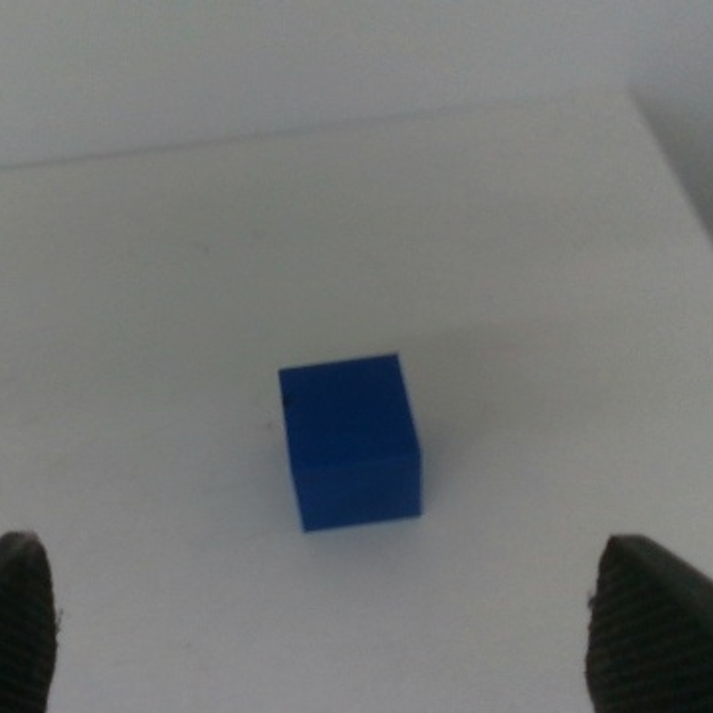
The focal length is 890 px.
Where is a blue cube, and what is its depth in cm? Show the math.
Pixel: (349, 440)
Opposite edges: (341, 360), (364, 523)
Span in the image = sqrt((364 - 341)**2 + (523 - 360)**2) = 165 px
Real span ~ 6.8 cm
Distance = focal length * real span / span in the image = 890 * 6.8 / 165 = 36.7 cm
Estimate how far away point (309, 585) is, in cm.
36.0
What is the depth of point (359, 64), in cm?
52.6
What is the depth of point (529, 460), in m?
0.384
